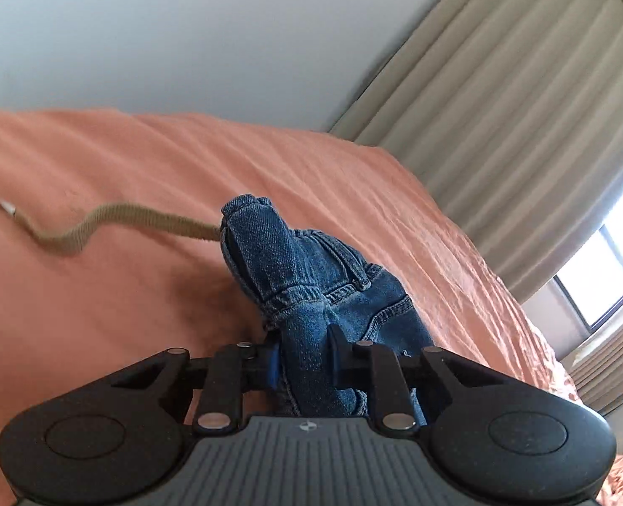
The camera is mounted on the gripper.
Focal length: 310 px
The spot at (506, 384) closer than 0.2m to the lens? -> yes
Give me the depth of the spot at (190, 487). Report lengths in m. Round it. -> around 0.04m
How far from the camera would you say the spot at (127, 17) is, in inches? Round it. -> around 18in
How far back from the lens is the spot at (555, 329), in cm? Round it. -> around 135cm
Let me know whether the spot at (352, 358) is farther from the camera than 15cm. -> no
